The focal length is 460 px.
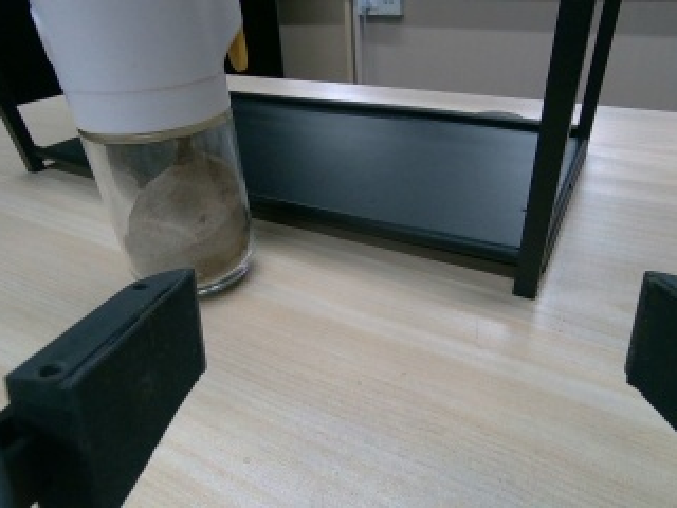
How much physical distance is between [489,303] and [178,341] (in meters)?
0.21

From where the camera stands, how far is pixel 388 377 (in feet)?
0.71

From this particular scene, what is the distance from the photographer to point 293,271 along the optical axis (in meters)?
0.29

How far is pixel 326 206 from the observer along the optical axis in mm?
342

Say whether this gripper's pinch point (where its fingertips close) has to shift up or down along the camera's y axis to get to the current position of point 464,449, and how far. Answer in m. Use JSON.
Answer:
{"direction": "down", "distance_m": 0.072}

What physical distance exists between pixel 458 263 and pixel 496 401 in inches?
4.38

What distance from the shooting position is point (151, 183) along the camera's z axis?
0.782ft

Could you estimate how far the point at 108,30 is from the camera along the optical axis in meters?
0.20

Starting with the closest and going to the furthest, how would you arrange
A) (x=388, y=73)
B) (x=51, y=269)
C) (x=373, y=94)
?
(x=51, y=269) → (x=373, y=94) → (x=388, y=73)

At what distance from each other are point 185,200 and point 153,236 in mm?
27

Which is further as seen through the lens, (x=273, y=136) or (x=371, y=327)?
(x=273, y=136)

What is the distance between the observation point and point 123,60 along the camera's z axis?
0.20m

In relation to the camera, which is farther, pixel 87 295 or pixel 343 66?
pixel 343 66

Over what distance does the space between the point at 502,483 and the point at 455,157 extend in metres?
0.30

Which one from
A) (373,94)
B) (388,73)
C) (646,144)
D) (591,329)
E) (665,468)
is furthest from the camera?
(388,73)

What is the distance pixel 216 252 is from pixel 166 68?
9.9 cm

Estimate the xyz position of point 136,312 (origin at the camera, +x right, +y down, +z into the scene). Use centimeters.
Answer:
(-3.2, 0.9, 7.5)

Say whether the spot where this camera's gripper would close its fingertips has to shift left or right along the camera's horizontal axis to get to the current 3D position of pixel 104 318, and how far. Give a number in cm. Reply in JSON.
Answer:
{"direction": "left", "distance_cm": 5.2}

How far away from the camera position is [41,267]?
32.0 centimetres

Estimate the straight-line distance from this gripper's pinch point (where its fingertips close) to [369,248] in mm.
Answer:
203

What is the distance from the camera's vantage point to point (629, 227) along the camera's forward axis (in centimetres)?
32.1

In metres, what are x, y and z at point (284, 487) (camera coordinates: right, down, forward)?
(-0.020, 0.088, 0.174)

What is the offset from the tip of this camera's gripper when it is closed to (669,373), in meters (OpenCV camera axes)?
(0.044, 0.015, -0.031)

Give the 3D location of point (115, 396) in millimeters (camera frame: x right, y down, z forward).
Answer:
(-32, 20, 68)

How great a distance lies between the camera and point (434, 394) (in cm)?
20.5

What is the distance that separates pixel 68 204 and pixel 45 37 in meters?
0.23

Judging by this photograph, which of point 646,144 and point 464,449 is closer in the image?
point 464,449
